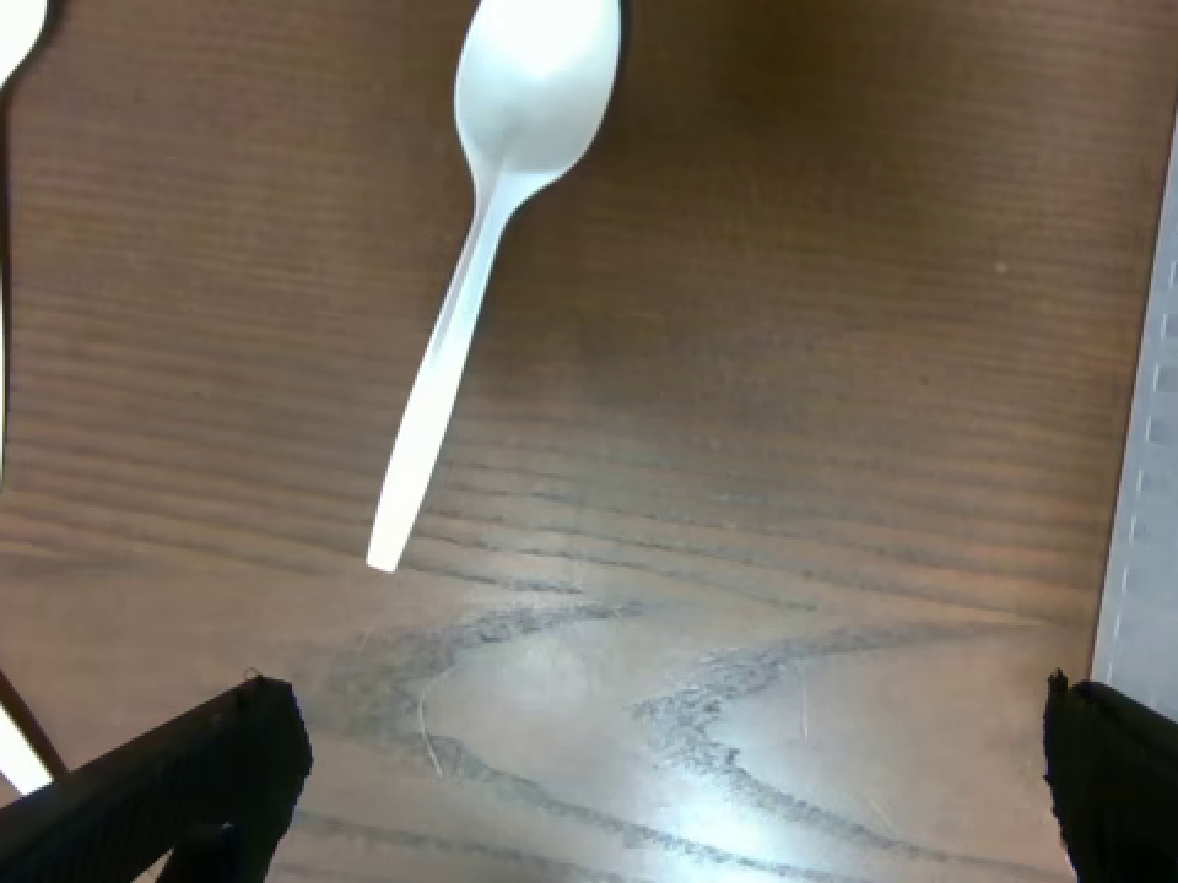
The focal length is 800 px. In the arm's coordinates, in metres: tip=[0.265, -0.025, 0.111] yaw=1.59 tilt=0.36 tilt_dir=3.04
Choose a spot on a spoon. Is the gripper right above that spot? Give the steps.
Spoon: at (538, 64)
Where the gripper would land: (642, 519)
Gap right in the image ≈ -0.027 m
Gap up in the image ≈ 0.117 m
Image right, in the arm's axes = (cos(yaw), sin(yaw)) = (cos(1.59), sin(1.59)) = (-0.019, 1.000)
Image up, in the arm's axes = (-sin(yaw), cos(yaw)) = (-1.000, -0.019)
Move = gap right · image right + gap up · image up = -0.027 · (-0.019, 1.000) + 0.117 · (-1.000, -0.019) = (-0.116, -0.029) m
Target = tip + move = (0.265, -0.025) + (-0.116, -0.029) = (0.149, -0.054) m
Length of the move = √((-0.116)² + (-0.029)²) = 0.120 m
Lined up (within 0.02 m)? 0.120 ≥ 0.02, so no
